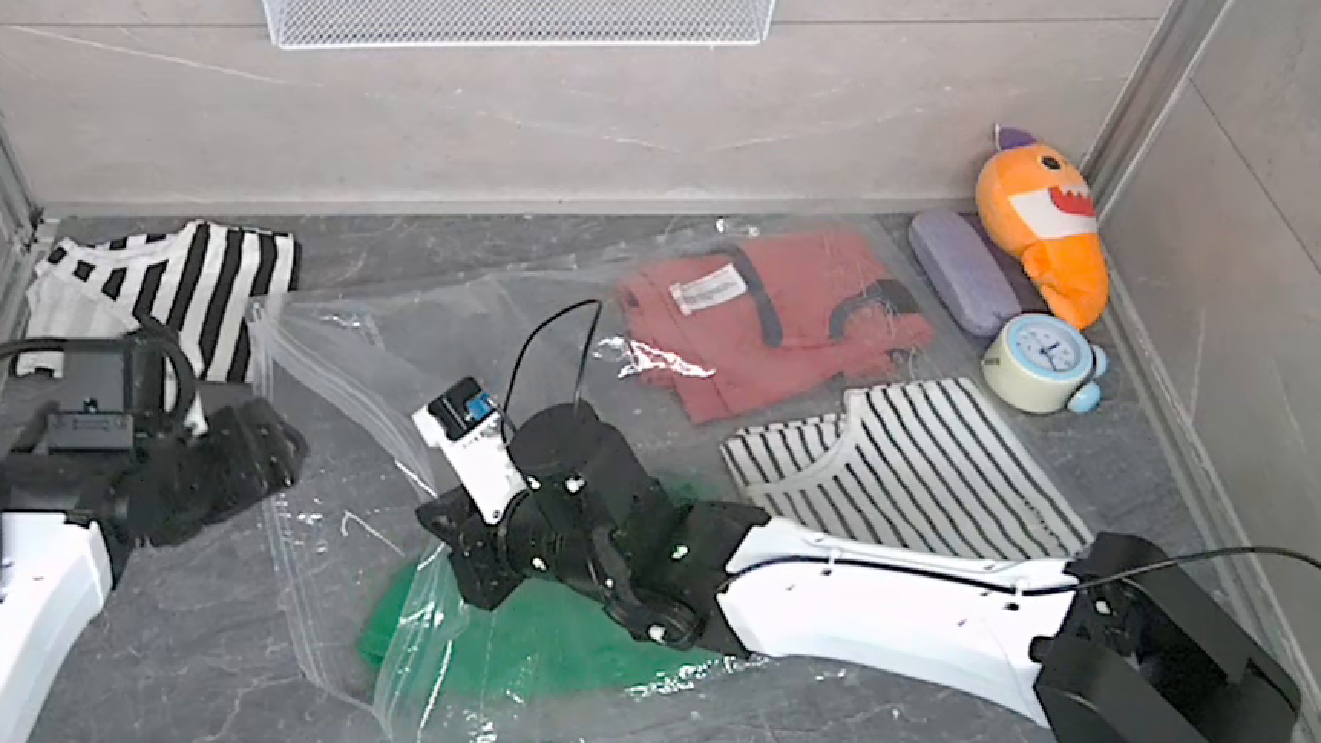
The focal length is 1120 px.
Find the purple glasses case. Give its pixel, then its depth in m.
(953, 255), 1.157 m
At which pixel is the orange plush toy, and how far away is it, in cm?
(1036, 207), 112.9 cm
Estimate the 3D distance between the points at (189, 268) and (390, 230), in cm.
21.5
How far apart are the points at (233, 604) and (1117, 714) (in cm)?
69.0
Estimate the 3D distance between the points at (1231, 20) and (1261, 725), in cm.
80.5
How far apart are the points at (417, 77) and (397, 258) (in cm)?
19.1
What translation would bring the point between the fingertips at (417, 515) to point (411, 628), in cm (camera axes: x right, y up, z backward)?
-0.4, -8.4, 0.3
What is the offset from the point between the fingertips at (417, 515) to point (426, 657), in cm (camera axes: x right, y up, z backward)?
0.8, -10.1, 1.7
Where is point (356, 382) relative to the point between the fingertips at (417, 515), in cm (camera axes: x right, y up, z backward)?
-5.3, 9.6, -5.5
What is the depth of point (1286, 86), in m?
0.979
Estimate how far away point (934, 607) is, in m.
0.525
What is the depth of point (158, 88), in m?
1.148
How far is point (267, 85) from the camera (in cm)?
115.0
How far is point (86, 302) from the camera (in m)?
1.139
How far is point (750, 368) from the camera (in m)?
1.069
